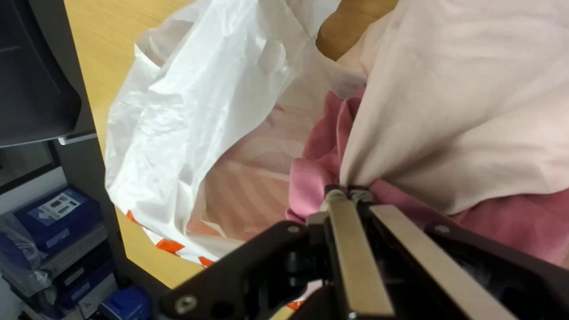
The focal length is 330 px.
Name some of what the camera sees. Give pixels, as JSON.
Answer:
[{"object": "white plastic bag", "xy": [200, 98]}, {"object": "light pink shirt", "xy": [470, 98]}, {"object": "dark pink shirt", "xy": [315, 174]}]

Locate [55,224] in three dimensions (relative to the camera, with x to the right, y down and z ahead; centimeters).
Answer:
(-213.6, 58.4, 302.6)

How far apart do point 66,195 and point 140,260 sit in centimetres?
311.4

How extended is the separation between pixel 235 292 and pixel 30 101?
2.611 ft

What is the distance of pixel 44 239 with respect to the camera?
290.8 centimetres

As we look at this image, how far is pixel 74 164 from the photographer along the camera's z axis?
10.349ft

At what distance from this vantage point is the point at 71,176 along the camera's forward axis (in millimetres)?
3340

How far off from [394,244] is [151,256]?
2.455 ft

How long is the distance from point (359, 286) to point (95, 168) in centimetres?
338.0

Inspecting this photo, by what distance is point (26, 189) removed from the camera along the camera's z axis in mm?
3132

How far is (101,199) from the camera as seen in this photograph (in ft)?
10.604

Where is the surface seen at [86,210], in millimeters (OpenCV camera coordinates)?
(-1956, 479, 3210)

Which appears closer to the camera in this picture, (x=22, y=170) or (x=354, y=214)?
(x=354, y=214)

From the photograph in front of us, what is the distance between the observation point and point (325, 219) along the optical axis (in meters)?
0.122

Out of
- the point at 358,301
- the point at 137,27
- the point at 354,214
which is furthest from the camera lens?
the point at 137,27

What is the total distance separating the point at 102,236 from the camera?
137.98 inches

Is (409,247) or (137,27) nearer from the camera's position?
(409,247)

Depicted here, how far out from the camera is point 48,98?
0.695 meters
